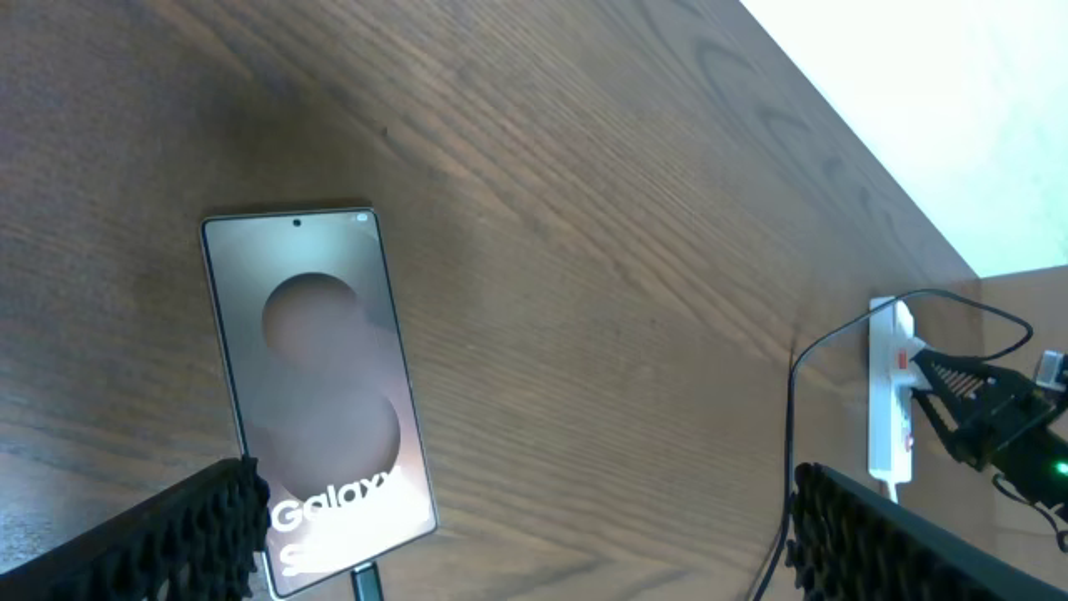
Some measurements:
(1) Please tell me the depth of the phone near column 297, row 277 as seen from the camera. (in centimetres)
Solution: 24.0
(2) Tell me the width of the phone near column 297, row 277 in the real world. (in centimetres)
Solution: 7.6
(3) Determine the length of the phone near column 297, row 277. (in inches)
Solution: 6.2
